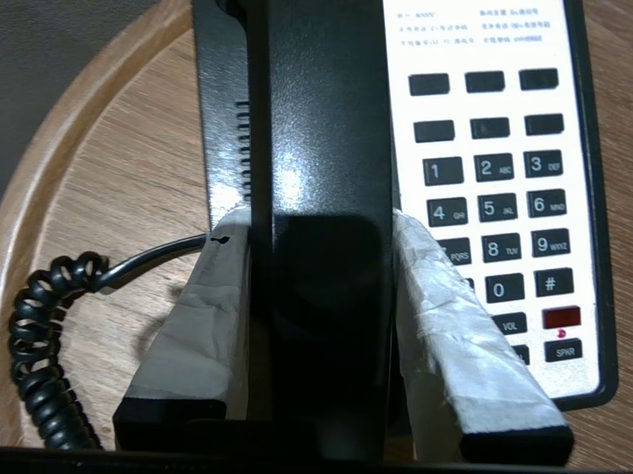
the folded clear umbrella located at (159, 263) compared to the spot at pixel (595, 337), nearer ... not in this picture
the spot at pixel (169, 216) depth from viewpoint (centimetres) ... 17.7
handset pixel ... (318, 164)
measured distance the spot at pixel (97, 364) to the spot at pixel (22, 380) (centimetres) ... 2.7
